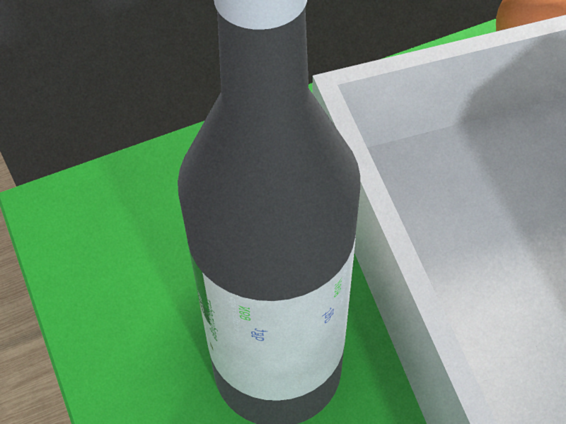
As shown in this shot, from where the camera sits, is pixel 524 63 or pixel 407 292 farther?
pixel 524 63

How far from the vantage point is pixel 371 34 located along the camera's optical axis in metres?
1.149

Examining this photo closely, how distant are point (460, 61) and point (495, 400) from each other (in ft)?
0.704

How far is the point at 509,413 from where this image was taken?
0.486 metres

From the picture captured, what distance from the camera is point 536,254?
0.546 metres

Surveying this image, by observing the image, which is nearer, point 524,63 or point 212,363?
point 212,363

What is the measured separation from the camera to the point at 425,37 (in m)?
1.203

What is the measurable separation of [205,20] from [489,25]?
16.74 inches

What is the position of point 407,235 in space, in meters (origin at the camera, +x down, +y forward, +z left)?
(0.013, 0.470, -0.068)

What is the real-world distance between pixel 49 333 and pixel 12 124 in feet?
1.759

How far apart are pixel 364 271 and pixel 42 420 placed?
0.910 m

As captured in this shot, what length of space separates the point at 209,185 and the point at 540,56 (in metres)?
0.331

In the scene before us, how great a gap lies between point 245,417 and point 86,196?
0.194 metres

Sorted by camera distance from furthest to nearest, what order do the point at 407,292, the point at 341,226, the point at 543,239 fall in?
the point at 543,239 > the point at 407,292 > the point at 341,226

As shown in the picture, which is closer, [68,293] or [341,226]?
[341,226]

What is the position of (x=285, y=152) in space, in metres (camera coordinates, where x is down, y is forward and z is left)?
(-0.022, 0.310, -0.001)

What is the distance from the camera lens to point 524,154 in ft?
1.942

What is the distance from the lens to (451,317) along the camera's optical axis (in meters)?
0.521

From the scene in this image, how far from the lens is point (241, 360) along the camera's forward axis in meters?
0.421

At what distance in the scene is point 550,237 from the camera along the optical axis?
1.814 feet

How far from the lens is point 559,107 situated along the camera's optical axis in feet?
2.019

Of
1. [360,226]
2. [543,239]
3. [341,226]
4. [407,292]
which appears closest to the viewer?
[341,226]

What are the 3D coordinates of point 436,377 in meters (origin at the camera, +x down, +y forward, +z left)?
(0.086, 0.445, -0.080)
